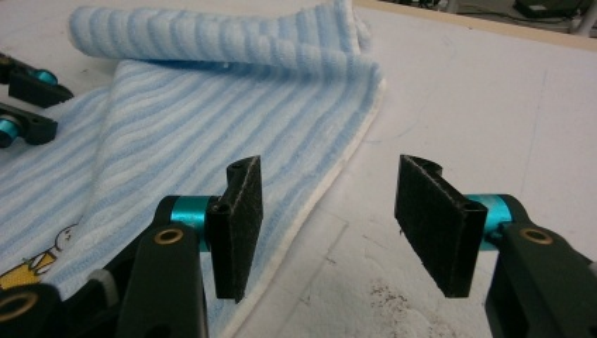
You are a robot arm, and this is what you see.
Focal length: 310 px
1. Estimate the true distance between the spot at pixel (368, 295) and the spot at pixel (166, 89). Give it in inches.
As the crow flies, the spot at pixel (368, 295) to the spot at pixel (166, 89) is 8 in.
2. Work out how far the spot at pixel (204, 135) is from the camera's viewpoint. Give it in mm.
The spot at pixel (204, 135) has a depth from the camera of 218 mm.
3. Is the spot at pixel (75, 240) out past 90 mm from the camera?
Yes.
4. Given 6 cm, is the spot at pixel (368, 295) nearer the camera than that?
No.
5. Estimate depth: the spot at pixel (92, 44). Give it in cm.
The spot at pixel (92, 44) has a depth from the camera of 26 cm.
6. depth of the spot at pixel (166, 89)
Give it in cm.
From the viewpoint of this photo, the spot at pixel (166, 89) is 25 cm away.
